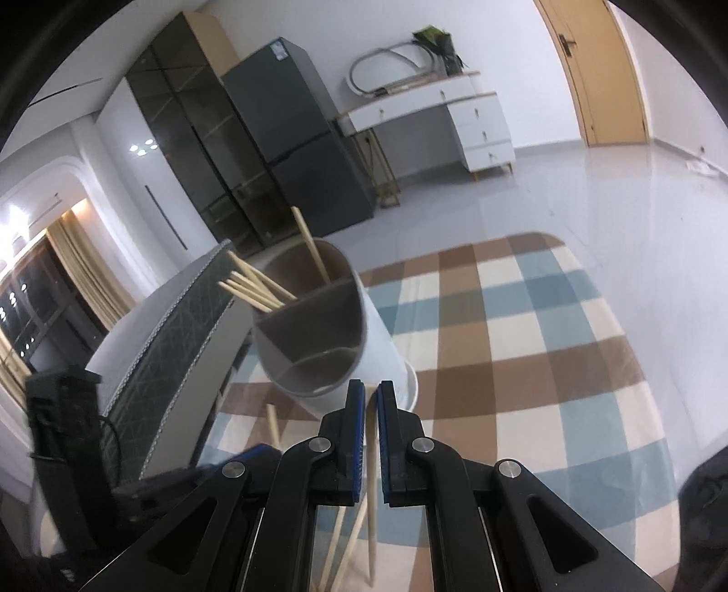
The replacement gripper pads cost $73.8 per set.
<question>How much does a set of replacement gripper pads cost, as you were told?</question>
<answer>A set of replacement gripper pads costs $73.8.</answer>
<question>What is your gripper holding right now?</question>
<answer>My gripper is holding a thin, light wooden stick that looks like a chopstick.</answer>
<question>Would you say the dark fridge located at <291, 132> is behind the holder located at <382, 351>, depth-wise, from the camera's view?</question>
<answer>Yes.</answer>
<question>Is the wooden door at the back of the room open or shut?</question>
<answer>The wooden door is shut.</answer>
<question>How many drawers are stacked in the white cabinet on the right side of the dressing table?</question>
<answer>There are three drawers stacked in it.</answer>
